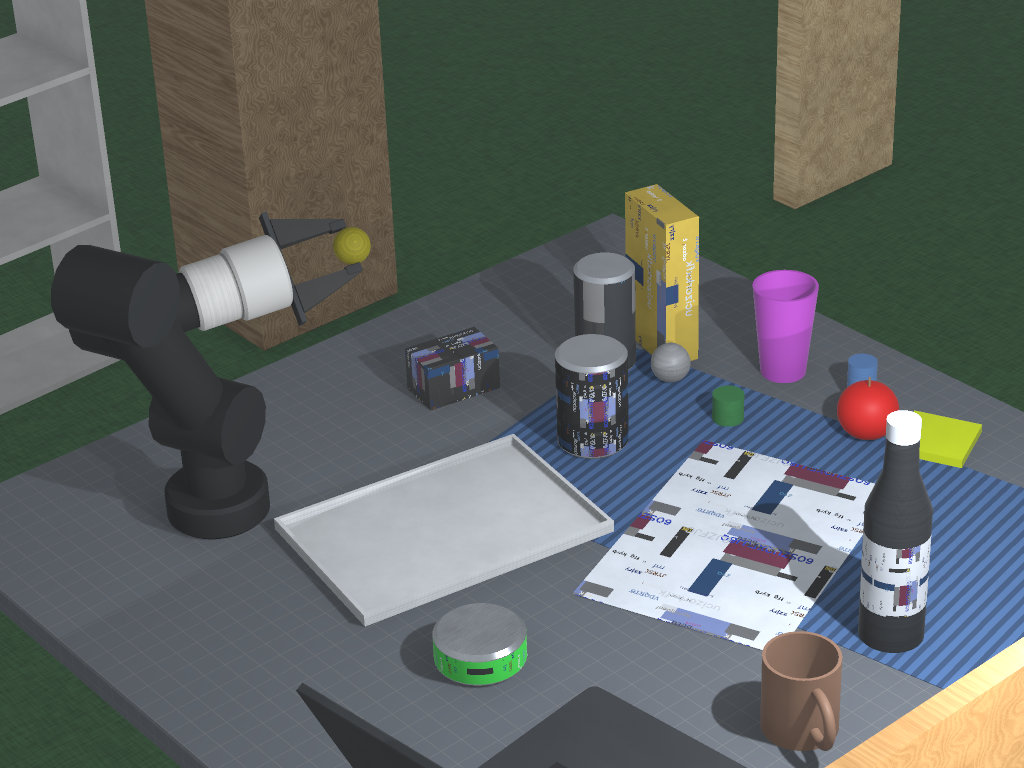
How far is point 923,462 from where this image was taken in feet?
7.831

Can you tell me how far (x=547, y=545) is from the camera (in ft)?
7.428

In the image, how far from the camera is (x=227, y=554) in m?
2.293

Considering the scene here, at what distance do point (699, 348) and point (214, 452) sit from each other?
1.986ft

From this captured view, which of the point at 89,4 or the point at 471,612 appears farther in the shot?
the point at 89,4

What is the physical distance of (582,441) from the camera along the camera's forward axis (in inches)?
94.49

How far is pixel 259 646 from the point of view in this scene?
216.6 centimetres

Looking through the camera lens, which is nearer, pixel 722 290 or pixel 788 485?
pixel 788 485

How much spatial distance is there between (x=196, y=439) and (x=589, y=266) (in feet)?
1.619

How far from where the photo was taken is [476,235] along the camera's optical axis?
4.400 m

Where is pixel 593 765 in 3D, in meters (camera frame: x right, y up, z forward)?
(0.069, -0.323, 1.990)

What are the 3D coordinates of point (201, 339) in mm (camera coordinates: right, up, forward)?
(-542, 78, 4104)

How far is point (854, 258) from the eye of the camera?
427.2 centimetres

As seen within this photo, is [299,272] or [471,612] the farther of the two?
[299,272]

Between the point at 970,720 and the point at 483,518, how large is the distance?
33.75 inches

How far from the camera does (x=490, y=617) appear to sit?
2134 mm

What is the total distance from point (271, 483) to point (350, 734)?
0.658 meters

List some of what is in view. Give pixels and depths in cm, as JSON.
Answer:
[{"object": "can", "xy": [592, 396], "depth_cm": 237.0}]
